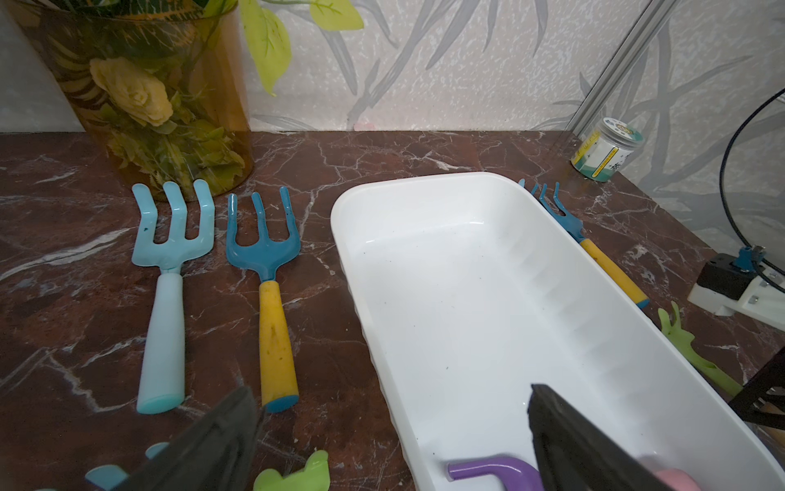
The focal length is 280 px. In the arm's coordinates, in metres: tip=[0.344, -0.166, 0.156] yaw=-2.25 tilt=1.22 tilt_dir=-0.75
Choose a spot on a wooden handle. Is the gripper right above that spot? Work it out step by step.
Wooden handle: pixel (276, 360)
Where the gripper would land: (349, 460)
Error right in the picture ≈ -0.063 m
Error up in the picture ≈ 0.053 m
Picture right, in the arm's axes = (cos(yaw), sin(yaw)) = (cos(-2.25), sin(-2.25)) = (-0.628, -0.778)
Picture up, in the arm's axes = (-sin(yaw), cos(yaw)) = (0.778, -0.628)
Move = error right × picture right + error up × picture up = -0.063 × (-0.628, -0.778) + 0.053 × (0.778, -0.628) = (0.081, 0.016) m
Goal = tip + move = (0.344, -0.166) + (0.081, 0.016) = (0.425, -0.150) m
Distance to move = √(0.081² + 0.016²) = 0.083 m
Lined up (within 0.02 m)? 0.083 ≥ 0.02, so no
